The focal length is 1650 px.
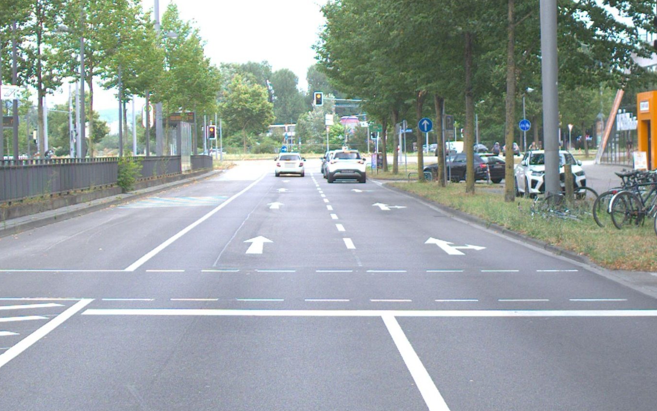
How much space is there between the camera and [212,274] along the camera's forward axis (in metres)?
20.3

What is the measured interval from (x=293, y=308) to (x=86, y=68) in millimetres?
36672

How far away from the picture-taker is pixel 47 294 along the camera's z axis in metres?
17.3

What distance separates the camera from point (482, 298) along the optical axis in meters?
17.2

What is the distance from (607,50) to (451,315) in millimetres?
29360

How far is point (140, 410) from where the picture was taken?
9.76 meters

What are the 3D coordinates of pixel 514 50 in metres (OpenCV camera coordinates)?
(4.86, -3.99, 43.10)

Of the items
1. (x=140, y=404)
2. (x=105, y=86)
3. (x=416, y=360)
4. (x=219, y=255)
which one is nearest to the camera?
(x=140, y=404)

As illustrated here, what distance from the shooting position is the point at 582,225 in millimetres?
29346

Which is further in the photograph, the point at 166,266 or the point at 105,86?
the point at 105,86

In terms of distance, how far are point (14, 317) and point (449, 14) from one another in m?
29.8

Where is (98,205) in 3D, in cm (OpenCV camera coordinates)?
(-558, 1, 4002)

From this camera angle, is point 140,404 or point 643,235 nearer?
point 140,404

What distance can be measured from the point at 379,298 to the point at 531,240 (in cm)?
1120

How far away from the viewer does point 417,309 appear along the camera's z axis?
15918mm

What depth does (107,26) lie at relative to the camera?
169ft

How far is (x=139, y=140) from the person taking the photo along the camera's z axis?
61.7 metres

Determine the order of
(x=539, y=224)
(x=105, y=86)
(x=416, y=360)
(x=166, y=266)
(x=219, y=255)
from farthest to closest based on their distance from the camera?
(x=105, y=86) → (x=539, y=224) → (x=219, y=255) → (x=166, y=266) → (x=416, y=360)

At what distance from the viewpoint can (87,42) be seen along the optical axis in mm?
50284

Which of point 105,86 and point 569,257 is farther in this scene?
point 105,86

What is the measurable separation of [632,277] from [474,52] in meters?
33.7

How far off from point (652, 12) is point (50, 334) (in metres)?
31.6

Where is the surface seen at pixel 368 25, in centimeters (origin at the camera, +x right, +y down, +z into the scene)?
(126, -555, 5138)
